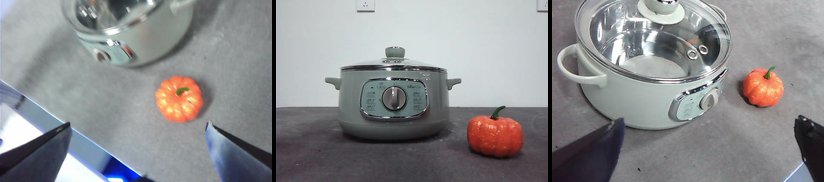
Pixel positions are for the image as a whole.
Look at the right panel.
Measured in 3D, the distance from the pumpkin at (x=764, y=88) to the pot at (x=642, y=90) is 25.4 centimetres.
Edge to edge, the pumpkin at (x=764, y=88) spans 8.3 centimetres.
